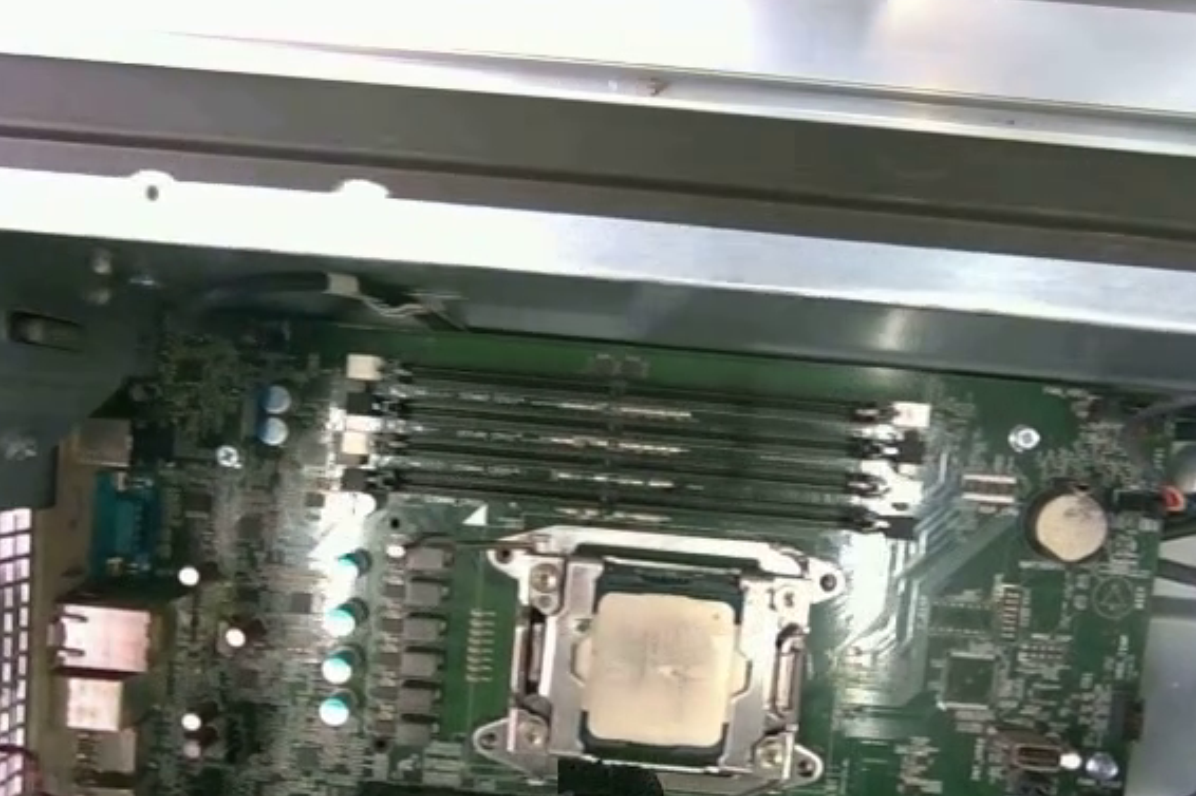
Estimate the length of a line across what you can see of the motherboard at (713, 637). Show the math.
Actual size ~ 28.8 cm
Edge pixels: (151, 637), (1144, 637)
Apparent size = 1144 - 151 = 993 px
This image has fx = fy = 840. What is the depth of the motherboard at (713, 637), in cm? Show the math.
Depth = focal length * actual size / apparent size = 840 * 28.8 / 993 = 24.4 cm
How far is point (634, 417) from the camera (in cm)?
24.3
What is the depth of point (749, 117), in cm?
9.0
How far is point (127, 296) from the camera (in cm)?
19.0
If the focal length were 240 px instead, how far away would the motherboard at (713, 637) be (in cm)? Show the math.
Depth = focal length * actual size / apparent size = 240 * 28.8 / 993 = 7.0 cm
